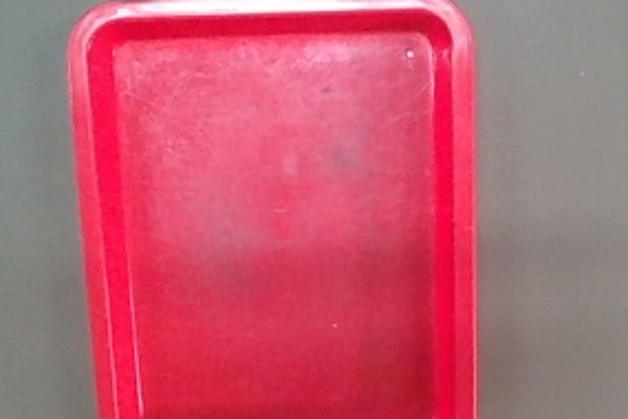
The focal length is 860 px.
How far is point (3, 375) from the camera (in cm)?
62.1
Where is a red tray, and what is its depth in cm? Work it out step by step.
Location: (276, 146)
Edges: (85, 243), (473, 230)
Span in the image = sqrt((473 - 85)^2 + (243 - 230)^2) = 388 px
Physical span: about 26.3 cm
Distance = focal length * physical span / span in the image = 860 * 26.3 / 388 = 58.3 cm
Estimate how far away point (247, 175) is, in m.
0.60
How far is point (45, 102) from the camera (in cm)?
58.6
